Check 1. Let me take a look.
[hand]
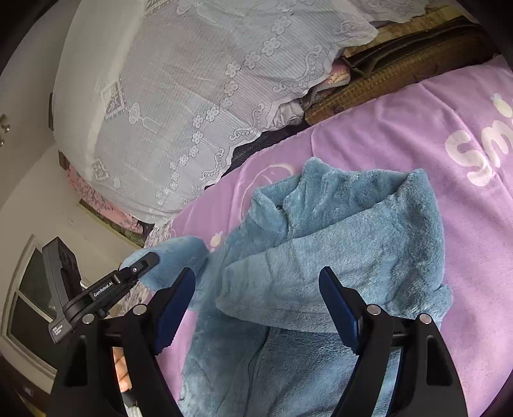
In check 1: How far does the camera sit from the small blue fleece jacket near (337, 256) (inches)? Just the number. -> 7.5
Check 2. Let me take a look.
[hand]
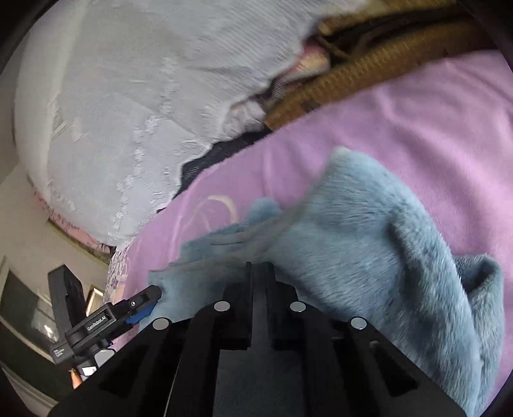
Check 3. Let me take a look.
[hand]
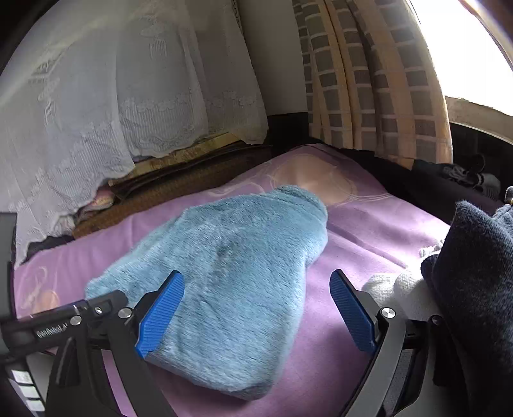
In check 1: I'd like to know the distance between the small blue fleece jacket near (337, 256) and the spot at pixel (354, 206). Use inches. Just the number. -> 2.8
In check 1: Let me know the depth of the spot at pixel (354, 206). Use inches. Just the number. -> 8.6
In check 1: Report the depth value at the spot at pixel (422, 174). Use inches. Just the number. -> 5.6
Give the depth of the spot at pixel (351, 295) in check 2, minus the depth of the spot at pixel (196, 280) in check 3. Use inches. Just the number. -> -2.7
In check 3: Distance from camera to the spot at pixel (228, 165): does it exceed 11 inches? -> yep
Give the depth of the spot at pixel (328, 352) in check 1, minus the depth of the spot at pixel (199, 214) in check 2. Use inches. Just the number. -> -6.2
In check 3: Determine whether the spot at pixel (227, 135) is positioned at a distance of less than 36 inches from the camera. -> yep
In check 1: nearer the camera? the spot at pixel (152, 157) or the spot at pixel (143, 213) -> spot at pixel (152, 157)
